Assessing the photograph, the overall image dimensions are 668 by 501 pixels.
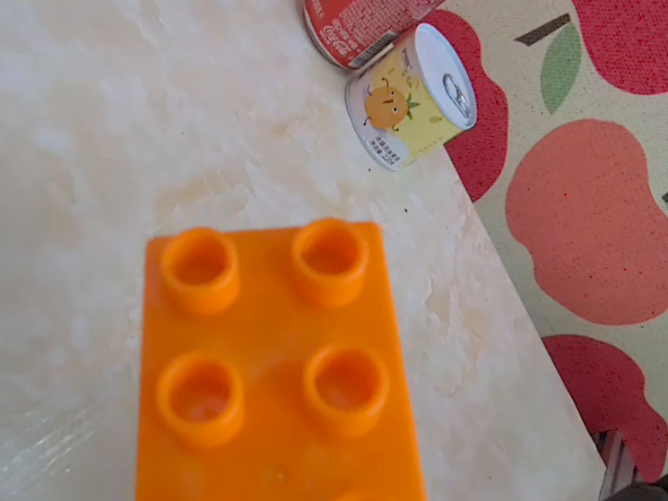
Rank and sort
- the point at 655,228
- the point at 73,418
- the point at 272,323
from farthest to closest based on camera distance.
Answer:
the point at 655,228 → the point at 73,418 → the point at 272,323

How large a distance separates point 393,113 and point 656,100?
252mm

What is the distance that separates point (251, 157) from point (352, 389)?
29.6 centimetres

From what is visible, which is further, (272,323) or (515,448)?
(515,448)

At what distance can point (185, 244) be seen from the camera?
7.4 centimetres

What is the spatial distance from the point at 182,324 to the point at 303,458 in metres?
0.02

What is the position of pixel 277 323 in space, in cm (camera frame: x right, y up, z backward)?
(-0.7, -0.8, -7.2)

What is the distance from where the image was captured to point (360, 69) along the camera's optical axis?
0.48 meters

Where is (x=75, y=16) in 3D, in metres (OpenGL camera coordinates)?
(-0.124, 0.103, -0.295)

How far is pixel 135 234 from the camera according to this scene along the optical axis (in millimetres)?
268

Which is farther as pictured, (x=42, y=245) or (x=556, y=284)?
(x=556, y=284)

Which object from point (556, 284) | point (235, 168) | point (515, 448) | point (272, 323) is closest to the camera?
point (272, 323)

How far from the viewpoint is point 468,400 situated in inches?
16.87

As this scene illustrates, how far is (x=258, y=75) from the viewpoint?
389mm

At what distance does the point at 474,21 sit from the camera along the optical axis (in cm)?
59.6

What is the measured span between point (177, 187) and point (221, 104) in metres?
0.07

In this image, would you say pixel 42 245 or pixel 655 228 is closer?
pixel 42 245

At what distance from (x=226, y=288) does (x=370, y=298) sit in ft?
0.06

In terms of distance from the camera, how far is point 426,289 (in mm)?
445

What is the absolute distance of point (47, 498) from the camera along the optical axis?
19.4 centimetres

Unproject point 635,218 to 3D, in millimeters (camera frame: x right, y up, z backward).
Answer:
(270, 23, -570)

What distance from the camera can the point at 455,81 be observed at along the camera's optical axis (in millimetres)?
460

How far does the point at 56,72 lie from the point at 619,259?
50.7 cm
